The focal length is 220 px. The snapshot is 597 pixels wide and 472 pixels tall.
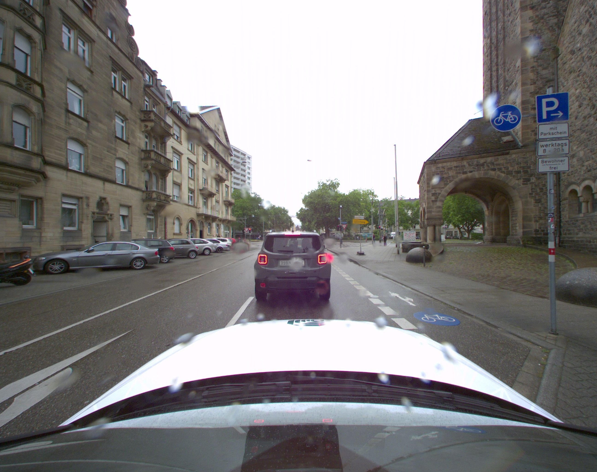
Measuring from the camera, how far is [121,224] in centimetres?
1880

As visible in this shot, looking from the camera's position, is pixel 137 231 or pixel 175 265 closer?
pixel 175 265

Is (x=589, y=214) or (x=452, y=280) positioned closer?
(x=452, y=280)

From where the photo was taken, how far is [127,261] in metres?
11.0

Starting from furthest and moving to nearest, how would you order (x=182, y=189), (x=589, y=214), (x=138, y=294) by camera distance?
(x=182, y=189), (x=589, y=214), (x=138, y=294)

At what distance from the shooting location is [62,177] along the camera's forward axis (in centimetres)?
1344

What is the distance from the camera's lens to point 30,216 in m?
12.5

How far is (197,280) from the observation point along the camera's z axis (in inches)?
320

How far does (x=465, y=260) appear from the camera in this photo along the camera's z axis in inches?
423

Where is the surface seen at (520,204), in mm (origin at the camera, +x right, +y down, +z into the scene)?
(14273, -1927, 14621)

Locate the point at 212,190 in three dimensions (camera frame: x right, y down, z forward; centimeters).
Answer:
(-1391, -675, 3430)

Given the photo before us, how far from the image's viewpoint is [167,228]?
78.7 feet

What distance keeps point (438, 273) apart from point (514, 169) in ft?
39.5

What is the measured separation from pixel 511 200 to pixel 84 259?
1004 inches

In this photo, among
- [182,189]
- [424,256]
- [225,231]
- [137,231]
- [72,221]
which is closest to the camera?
[424,256]

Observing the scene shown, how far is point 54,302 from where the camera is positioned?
18.5ft

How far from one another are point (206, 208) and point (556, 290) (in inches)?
1320

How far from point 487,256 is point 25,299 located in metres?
18.1

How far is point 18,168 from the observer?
10.5m

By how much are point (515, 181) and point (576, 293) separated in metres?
13.6

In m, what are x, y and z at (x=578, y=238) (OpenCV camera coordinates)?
(14.95, 0.23, 12.09)

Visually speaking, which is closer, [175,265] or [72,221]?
[175,265]

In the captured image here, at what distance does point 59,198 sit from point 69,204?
151 centimetres
